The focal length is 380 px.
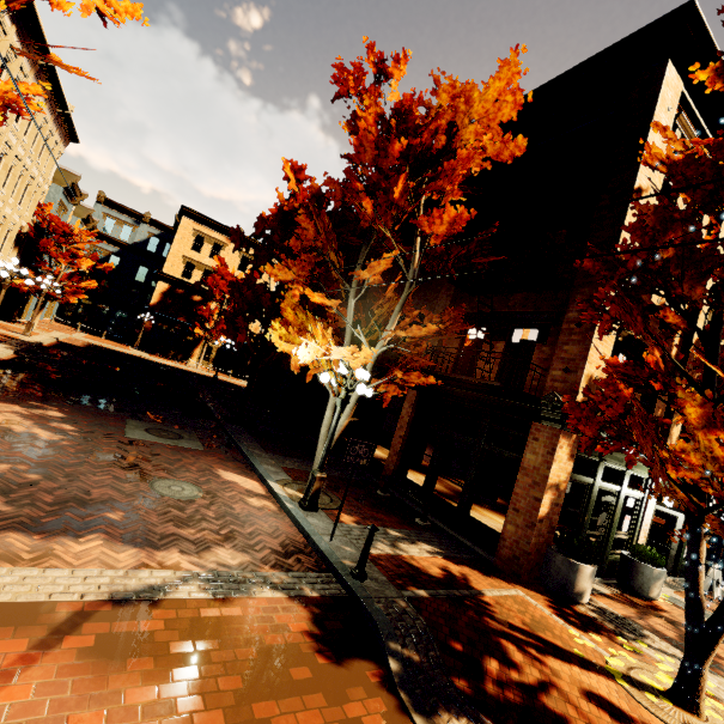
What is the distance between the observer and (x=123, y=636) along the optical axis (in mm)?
3942

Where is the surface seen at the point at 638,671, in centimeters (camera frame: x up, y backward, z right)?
(-499, -619, 446)

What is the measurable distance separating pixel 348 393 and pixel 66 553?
5.60 metres

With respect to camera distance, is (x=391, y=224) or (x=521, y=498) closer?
(x=521, y=498)

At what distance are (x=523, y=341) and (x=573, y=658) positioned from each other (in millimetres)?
11869

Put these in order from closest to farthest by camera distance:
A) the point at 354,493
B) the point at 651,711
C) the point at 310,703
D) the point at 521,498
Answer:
the point at 310,703 → the point at 651,711 → the point at 521,498 → the point at 354,493

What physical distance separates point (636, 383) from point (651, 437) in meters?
2.35

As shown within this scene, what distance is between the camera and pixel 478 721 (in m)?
4.26

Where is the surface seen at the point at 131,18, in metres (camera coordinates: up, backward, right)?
(7.12, -7.89, -4.77)

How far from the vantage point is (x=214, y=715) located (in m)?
3.42

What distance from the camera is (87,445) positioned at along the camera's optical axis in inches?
346

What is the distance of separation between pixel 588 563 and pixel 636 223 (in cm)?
716

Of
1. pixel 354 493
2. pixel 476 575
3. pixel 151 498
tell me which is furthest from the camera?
pixel 354 493

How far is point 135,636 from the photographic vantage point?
3.99 m

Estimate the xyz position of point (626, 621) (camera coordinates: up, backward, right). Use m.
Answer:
(-5.51, -8.16, 5.64)

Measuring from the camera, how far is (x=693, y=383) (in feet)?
20.5

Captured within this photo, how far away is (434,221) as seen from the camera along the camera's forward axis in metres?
8.10

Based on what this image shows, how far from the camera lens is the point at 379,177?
8164 mm

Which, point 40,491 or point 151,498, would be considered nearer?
point 40,491

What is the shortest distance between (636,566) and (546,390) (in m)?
5.60

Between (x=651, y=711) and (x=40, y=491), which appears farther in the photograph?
(x=40, y=491)

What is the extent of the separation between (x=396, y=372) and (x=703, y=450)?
5085 mm

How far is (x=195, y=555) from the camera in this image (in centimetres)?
578
